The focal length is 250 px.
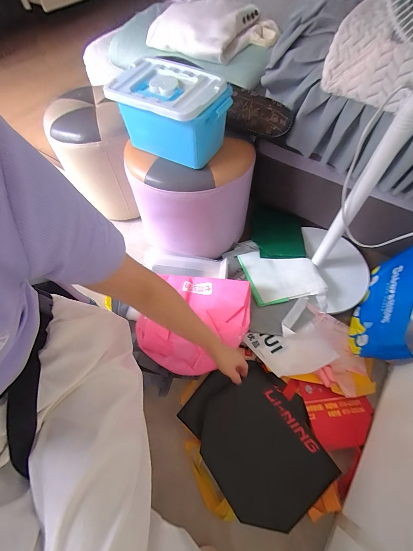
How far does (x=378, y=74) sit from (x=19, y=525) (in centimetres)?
92.9

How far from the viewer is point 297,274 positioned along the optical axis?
0.786m

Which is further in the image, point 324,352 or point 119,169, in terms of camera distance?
point 119,169

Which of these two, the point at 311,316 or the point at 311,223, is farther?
the point at 311,223

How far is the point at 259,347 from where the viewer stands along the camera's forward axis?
67.2 centimetres

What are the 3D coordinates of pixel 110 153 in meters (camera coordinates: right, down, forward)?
(-0.295, -0.373, 0.775)

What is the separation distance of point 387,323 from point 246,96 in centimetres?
68.6

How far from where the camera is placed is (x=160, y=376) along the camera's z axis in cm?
65.4

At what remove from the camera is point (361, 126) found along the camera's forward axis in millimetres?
584

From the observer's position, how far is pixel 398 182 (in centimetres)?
62.8

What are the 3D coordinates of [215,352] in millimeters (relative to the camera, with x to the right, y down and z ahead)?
(18, 146, 480)

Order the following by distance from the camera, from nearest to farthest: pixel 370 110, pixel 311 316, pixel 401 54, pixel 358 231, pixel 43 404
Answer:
pixel 43 404 → pixel 401 54 → pixel 370 110 → pixel 311 316 → pixel 358 231

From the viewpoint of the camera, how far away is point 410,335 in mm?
579

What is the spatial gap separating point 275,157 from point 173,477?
94.7 centimetres

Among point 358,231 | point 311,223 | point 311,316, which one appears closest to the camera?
point 311,316

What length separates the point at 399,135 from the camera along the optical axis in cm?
46.9

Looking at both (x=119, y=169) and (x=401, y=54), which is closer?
(x=401, y=54)

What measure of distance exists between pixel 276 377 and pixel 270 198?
2.116ft

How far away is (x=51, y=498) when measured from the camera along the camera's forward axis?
1.026ft

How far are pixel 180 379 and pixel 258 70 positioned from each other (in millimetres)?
838

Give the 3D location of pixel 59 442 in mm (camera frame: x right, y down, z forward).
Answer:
(-196, 221, 336)

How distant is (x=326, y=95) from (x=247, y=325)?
568 millimetres

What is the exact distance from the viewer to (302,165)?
0.774m
